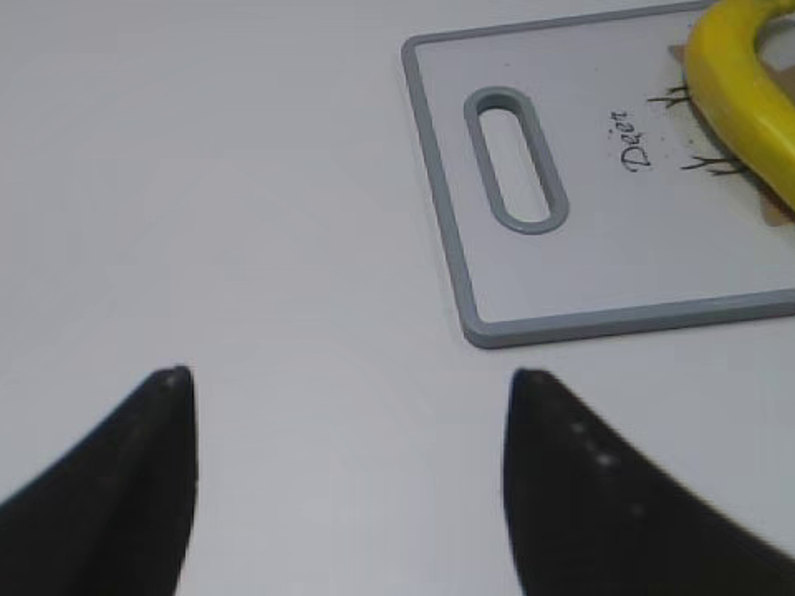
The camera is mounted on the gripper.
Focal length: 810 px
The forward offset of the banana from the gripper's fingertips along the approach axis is 12 inches.
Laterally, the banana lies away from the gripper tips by 8 inches to the right.
